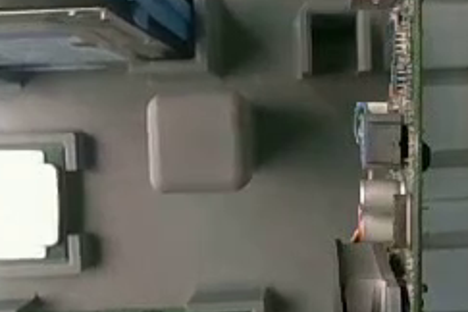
the grey block at x=199, y=131 grip opening: 3.0 cm
